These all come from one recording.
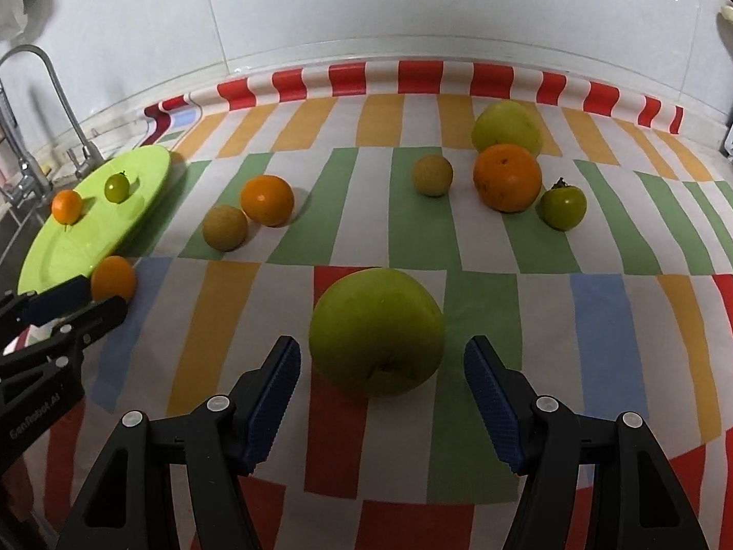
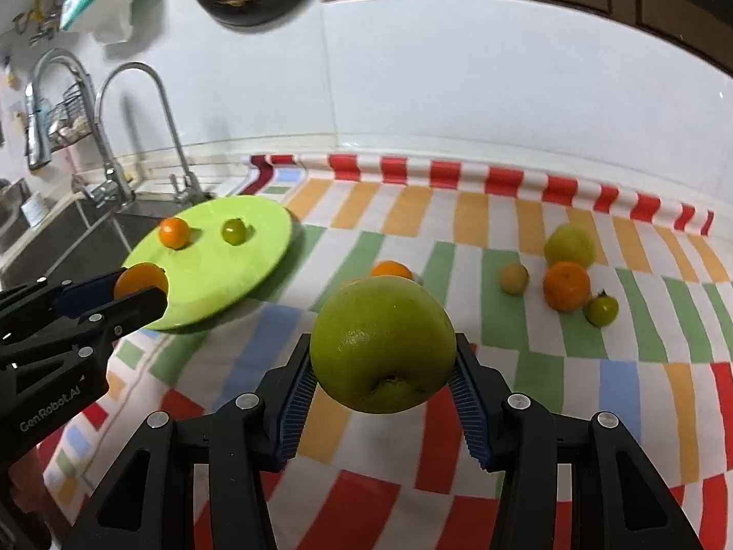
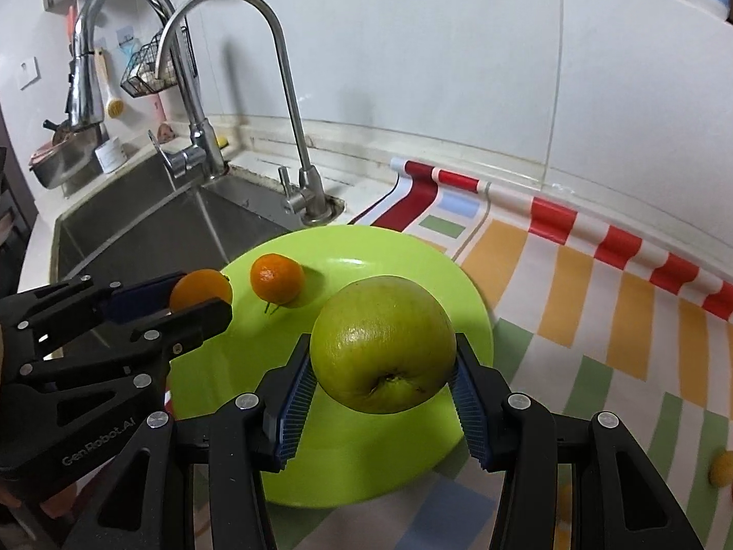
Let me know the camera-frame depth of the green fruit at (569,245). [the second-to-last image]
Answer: 24.0 cm.
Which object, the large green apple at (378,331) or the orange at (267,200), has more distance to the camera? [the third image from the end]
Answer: The orange.
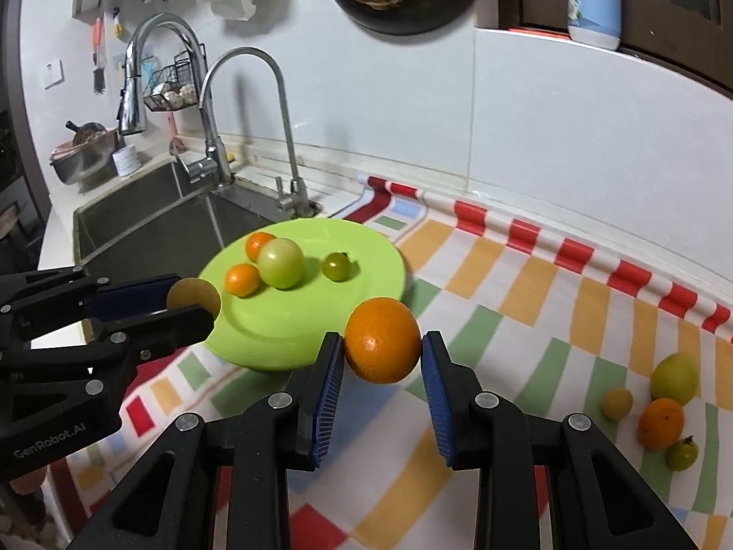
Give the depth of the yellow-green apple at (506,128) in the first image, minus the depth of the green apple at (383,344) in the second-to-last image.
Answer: 9.8 cm.
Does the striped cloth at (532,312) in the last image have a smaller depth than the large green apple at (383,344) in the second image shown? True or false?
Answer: False.
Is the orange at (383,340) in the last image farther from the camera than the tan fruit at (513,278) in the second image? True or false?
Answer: False.
